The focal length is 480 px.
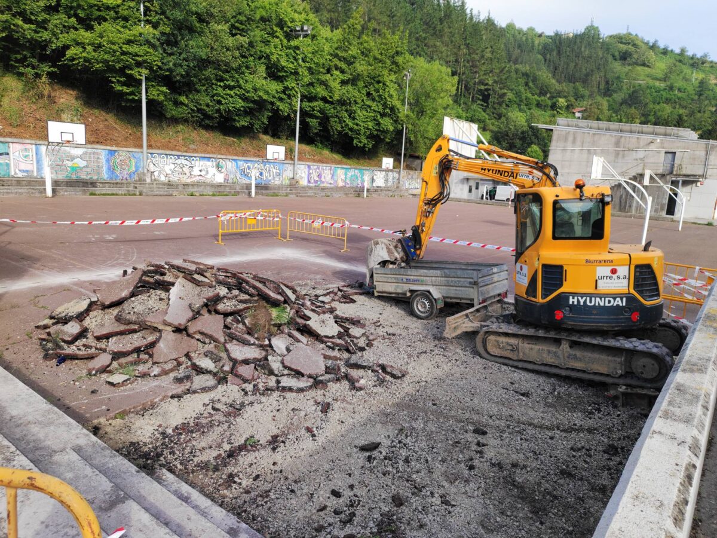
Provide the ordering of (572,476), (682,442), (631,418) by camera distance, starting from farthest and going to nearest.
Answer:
(631,418), (572,476), (682,442)

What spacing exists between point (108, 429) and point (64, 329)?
2.67 metres

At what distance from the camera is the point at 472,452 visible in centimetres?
540

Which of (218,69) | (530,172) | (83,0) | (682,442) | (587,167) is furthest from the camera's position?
(587,167)

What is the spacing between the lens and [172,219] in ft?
64.6

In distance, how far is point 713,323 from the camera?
7262 millimetres

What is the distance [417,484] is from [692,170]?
51821mm

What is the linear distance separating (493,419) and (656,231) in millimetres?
30320

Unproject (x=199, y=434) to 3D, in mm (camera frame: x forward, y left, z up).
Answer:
(5512, 1826, -1895)

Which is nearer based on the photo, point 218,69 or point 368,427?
point 368,427

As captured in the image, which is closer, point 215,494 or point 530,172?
point 215,494

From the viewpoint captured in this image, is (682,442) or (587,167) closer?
(682,442)

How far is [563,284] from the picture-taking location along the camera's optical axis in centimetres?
720

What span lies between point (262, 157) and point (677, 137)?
4389 centimetres

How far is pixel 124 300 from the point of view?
795 centimetres

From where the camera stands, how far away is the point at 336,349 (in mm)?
7895

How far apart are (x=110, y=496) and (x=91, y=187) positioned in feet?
91.7

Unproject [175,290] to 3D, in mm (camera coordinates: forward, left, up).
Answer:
(7855, 2993, -356)

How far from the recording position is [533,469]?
5145mm

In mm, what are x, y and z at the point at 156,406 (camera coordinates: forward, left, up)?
(6094, 2557, -1739)

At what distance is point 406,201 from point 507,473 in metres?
40.1

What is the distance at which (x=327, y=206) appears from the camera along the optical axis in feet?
107

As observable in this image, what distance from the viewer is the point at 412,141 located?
2613 inches
